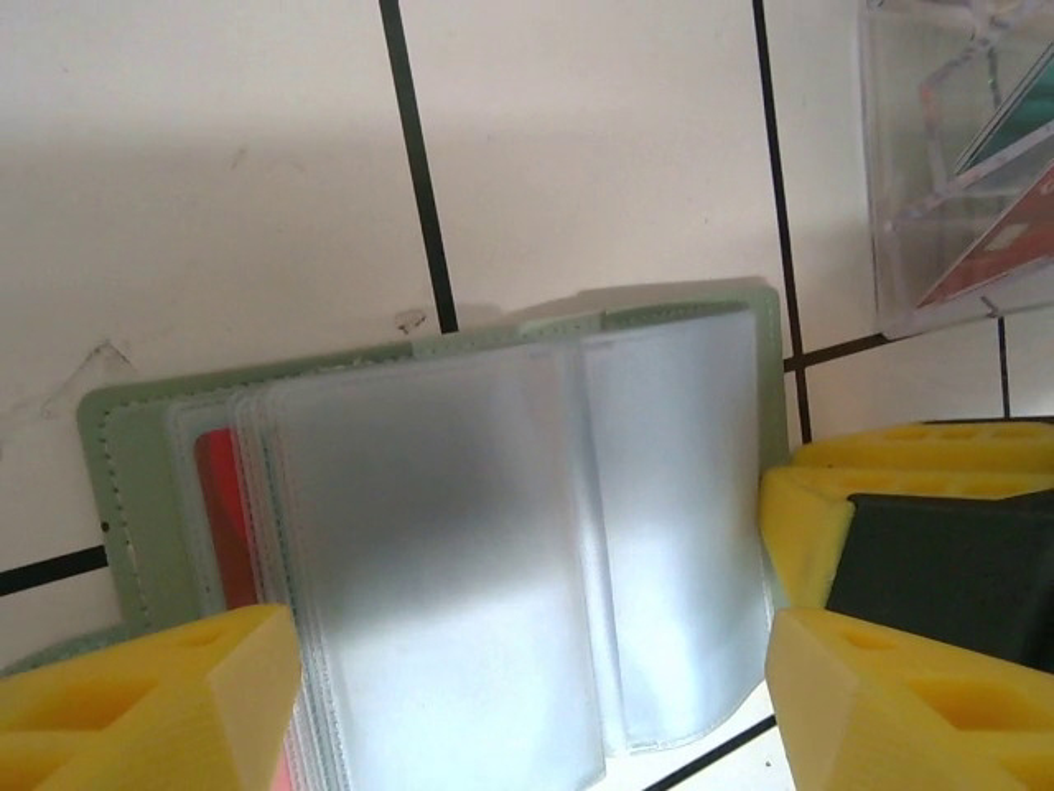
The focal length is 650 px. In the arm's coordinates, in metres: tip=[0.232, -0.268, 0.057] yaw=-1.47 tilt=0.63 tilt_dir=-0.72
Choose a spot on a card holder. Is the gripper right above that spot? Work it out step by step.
Card holder: at (494, 495)
Where the gripper would land: (448, 572)
Gap right in the picture ~ 0.008 m
Gap up in the picture ~ 0.014 m
Picture right, in the arm's axes = (cos(yaw), sin(yaw)) = (cos(-1.47), sin(-1.47)) = (0.101, -0.995)
Picture up, in the arm's axes = (-sin(yaw), cos(yaw)) = (0.995, 0.101)
Move = gap right * picture right + gap up * picture up = 0.008 * (0.101, -0.995) + 0.014 * (0.995, 0.101) = (0.015, -0.007) m
Goal = tip + move = (0.232, -0.268) + (0.015, -0.007) = (0.247, -0.275) m
Length of the move = sqrt(0.015**2 + (-0.007)**2) = 0.017 m
Lined up (within 0.02 m)? 0.017 < 0.02, so yes
